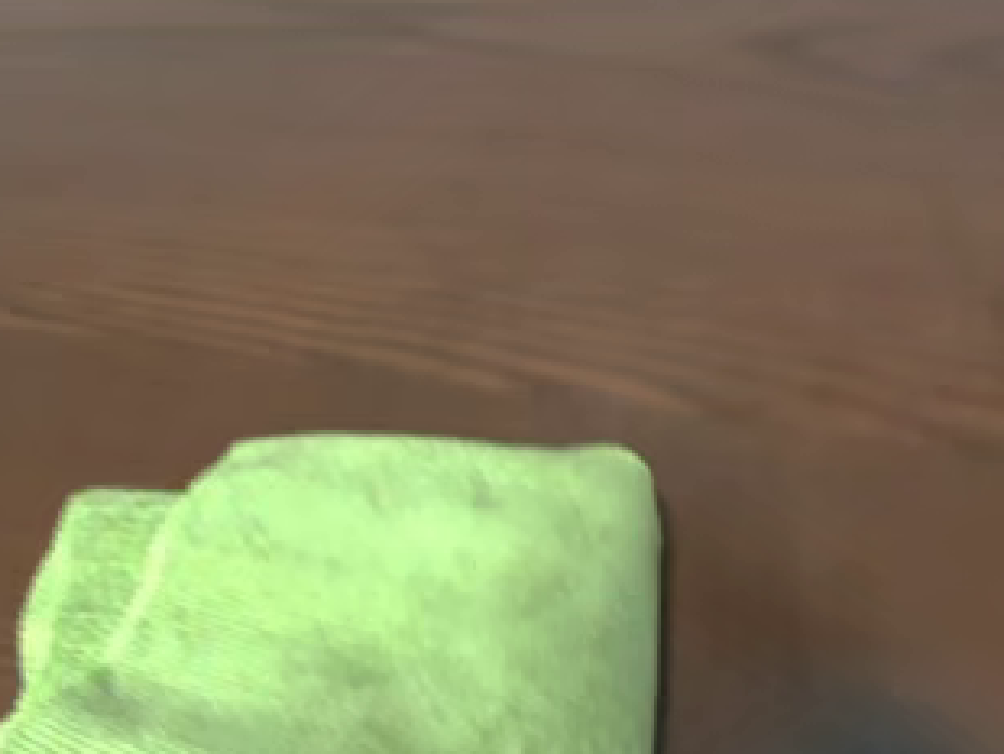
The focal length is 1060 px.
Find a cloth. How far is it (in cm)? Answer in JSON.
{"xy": [322, 745], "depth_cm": 22.5}
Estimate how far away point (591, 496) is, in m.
0.271
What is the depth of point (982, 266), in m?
0.379
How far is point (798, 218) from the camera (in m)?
0.406
